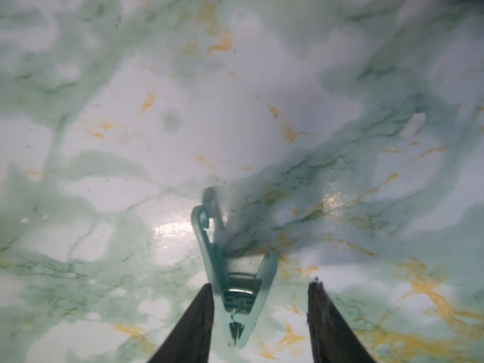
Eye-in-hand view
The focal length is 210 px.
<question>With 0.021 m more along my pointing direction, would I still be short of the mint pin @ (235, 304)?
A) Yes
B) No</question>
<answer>B</answer>
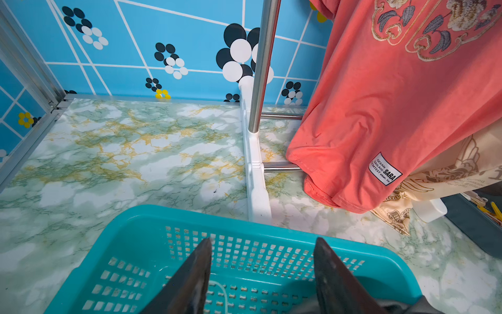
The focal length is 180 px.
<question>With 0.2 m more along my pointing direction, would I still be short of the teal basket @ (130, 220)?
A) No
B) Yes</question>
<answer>A</answer>
